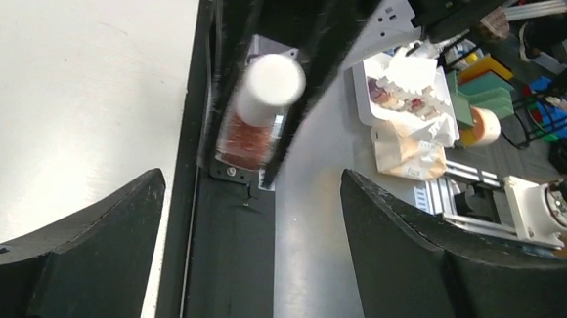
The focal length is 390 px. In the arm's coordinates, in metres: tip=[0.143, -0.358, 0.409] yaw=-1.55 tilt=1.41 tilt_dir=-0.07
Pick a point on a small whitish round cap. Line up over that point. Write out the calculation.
Small whitish round cap: pixel (272, 85)
Going straight down, the gripper lands at: (95, 285)
Offset right in the image ≈ -0.014 m (as if seen from straight overhead; perspective puts the point's pixel right of the landing spot)
Offset up in the image ≈ 0.014 m
Image right, in the arm's axes = (cos(yaw), sin(yaw)) = (cos(-1.55), sin(-1.55)) = (0.021, -1.000)
Image up, in the arm's axes = (-sin(yaw), cos(yaw)) = (1.000, 0.021)
Move = offset right × image right + offset up × image up = -0.014 × (0.021, -1.000) + 0.014 × (1.000, 0.021) = (0.014, 0.014) m
Target = tip + move = (0.143, -0.358) + (0.014, 0.014) = (0.157, -0.344) m
Distance to move = √(0.014² + 0.014²) = 0.01980 m
Lined up already (within 0.02 m)? 0.01980 < 0.02, so yes
